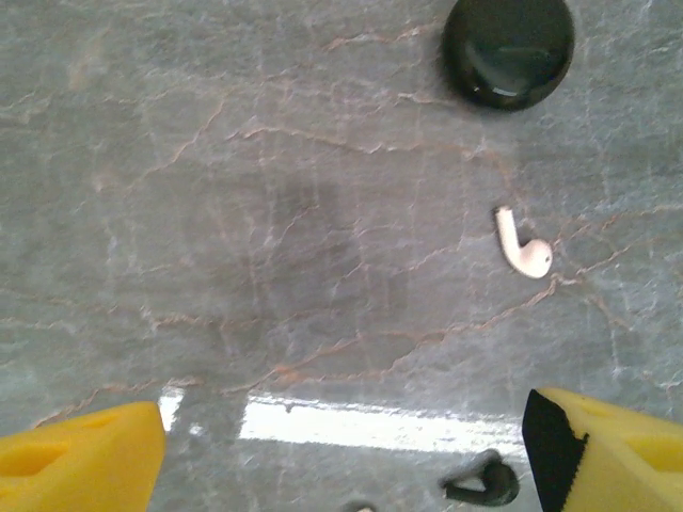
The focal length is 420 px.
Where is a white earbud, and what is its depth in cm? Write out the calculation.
Location: (531, 260)
Edges: (497, 225), (548, 271)
Apparent size = √((548 - 497)² + (271 - 225)²) = 69 px
Actual size ≈ 2.9 cm
Depth = focal length · actual size / apparent size = 420 · 2.9 / 69 = 17.7 cm
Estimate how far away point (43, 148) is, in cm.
15.9
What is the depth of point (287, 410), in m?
0.179
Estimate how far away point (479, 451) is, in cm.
18.9
